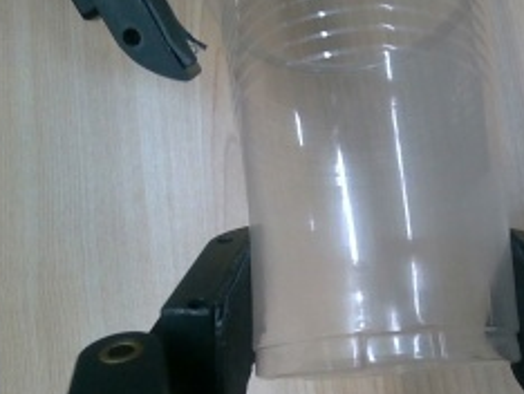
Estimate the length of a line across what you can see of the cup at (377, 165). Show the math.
Physical span ≈ 4.5 cm
Endpoints: (247, 179), (492, 153)
Apparent span = √((492 − 247)² + (179 − 153)²) = 246 px
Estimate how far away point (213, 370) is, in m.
0.071
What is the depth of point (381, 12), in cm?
7.9
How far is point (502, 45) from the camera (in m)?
0.255
